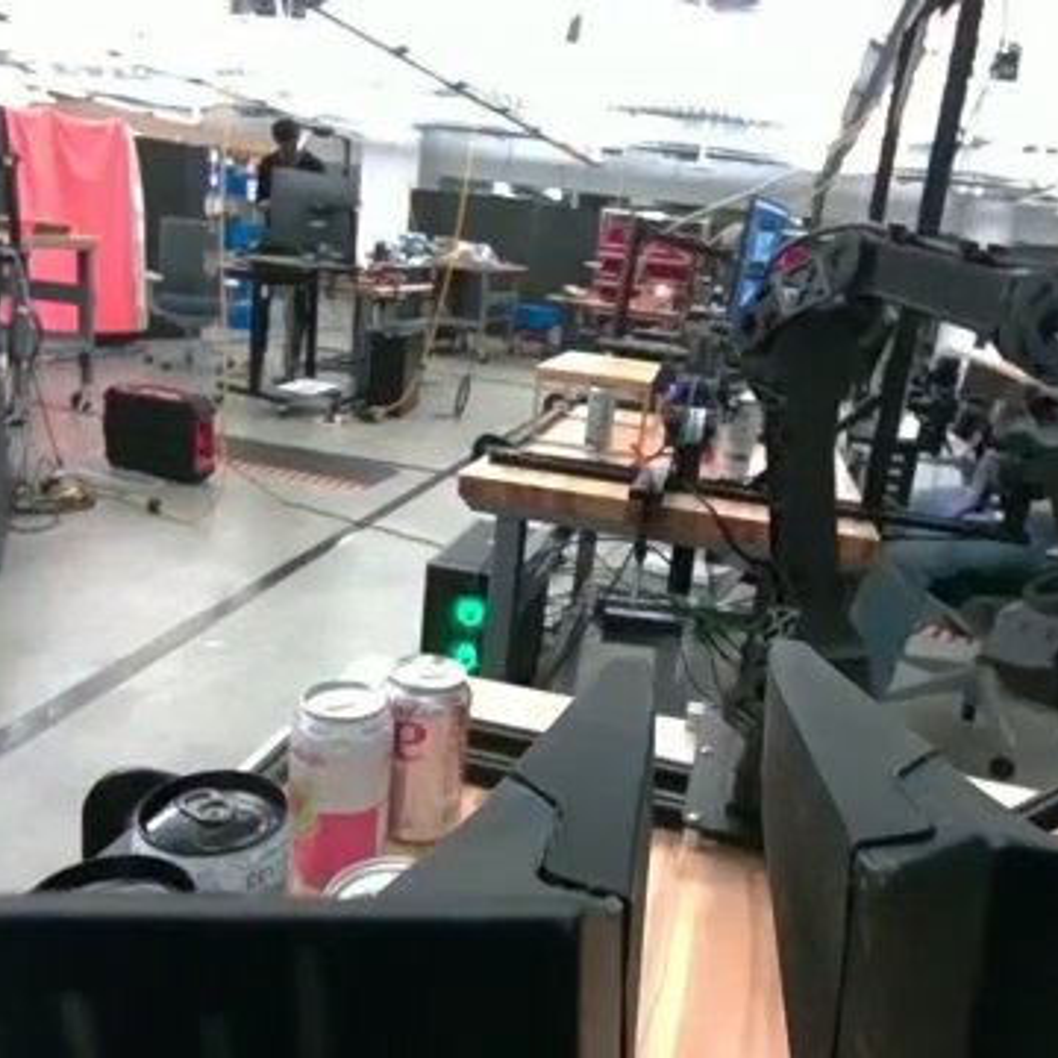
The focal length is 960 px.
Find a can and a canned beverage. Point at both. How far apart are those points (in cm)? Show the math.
Can: at (213, 818), depth ≈ 35.5 cm
Canned beverage: at (430, 689), depth ≈ 65.1 cm
Gap across the image ≈ 3.5 cm
Depth gap = 65.1 − 35.5 = 29.6 cm
Straight-line distance = √(gap across the image² + depth gap²) = √(3.5² + 29.6²) = 29.8 cm
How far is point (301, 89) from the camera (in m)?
5.03
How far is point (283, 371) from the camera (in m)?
5.69
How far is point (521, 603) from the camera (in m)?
2.08
